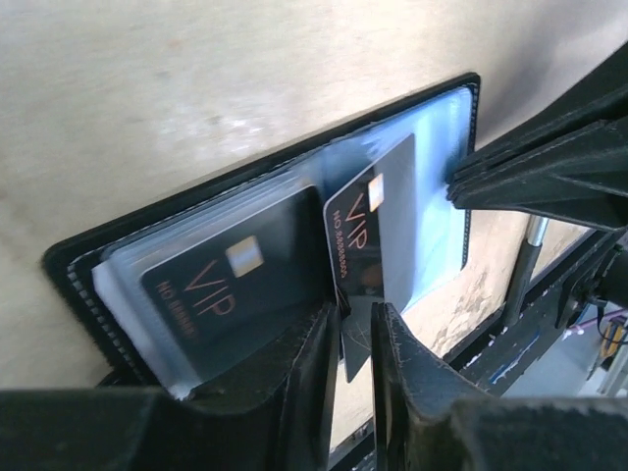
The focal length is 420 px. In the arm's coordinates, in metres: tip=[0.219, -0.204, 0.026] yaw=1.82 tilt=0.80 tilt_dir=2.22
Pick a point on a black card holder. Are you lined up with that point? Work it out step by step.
Black card holder: pixel (72, 257)
Going straight down, the gripper lands at: (340, 298)
Offset right in the picture ≈ -0.069 m
Offset up in the picture ≈ 0.045 m
Picture right, in the arm's axes = (cos(yaw), sin(yaw)) = (cos(1.82), sin(1.82)) = (-0.247, 0.969)
Picture up, in the arm's axes = (-sin(yaw), cos(yaw)) = (-0.969, -0.247)
Move = offset right × picture right + offset up × picture up = -0.069 × (-0.247, 0.969) + 0.045 × (-0.969, -0.247) = (-0.027, -0.078) m
Target = tip + move = (0.219, -0.204) + (-0.027, -0.078) = (0.192, -0.282) m
Distance to move = √((-0.027)² + (-0.078)²) = 0.083 m
Lined up (within 0.02 m)? 0.083 ≥ 0.02, so no
